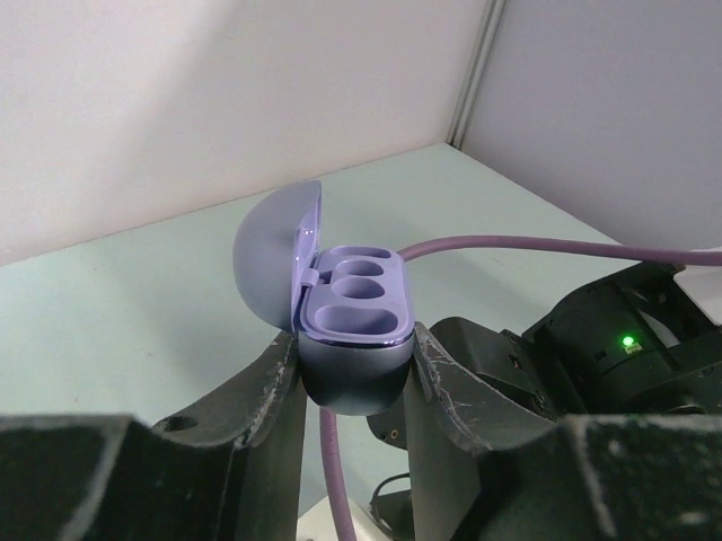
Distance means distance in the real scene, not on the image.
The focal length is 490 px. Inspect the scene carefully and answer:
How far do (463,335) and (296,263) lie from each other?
0.472ft

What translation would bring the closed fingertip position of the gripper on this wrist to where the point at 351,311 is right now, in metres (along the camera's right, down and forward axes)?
(-0.002, -0.010, -0.036)

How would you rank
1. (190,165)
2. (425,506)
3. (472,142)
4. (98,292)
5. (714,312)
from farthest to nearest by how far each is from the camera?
(472,142) → (190,165) → (98,292) → (714,312) → (425,506)

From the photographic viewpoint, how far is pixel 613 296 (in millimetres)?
247

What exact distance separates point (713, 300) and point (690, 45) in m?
0.67

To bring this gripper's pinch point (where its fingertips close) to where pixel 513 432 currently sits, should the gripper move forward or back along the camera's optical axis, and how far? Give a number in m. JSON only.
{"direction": "back", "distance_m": 0.080}

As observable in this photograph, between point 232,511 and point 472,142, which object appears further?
point 472,142

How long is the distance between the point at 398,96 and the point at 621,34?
36.8 cm

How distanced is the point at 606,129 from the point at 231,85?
0.62 metres

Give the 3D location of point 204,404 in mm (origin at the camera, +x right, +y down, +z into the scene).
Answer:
(-27, 23, 85)

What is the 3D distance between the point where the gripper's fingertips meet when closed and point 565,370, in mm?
153

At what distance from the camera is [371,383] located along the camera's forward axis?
0.359ft

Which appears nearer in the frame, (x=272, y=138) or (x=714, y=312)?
(x=714, y=312)

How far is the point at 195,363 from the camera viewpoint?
49.6 centimetres

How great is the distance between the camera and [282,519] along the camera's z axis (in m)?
0.10

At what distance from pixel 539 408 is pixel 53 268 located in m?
0.56

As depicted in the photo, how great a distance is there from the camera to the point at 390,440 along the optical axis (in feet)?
0.75

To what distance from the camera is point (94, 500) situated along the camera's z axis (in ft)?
0.12

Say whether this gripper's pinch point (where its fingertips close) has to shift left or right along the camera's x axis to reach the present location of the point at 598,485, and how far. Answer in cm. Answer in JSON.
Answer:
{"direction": "right", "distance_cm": 1.8}

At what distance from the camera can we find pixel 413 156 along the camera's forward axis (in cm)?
95.2

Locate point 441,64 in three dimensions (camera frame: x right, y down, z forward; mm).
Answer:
(149, -380, 893)

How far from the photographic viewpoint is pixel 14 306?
51.5 cm

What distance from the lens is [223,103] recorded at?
643 mm

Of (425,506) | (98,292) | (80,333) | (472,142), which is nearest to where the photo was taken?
(425,506)

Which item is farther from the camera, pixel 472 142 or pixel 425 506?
pixel 472 142

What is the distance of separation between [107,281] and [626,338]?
537mm

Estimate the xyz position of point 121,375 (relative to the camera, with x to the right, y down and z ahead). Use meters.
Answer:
(-0.233, 0.103, 0.472)
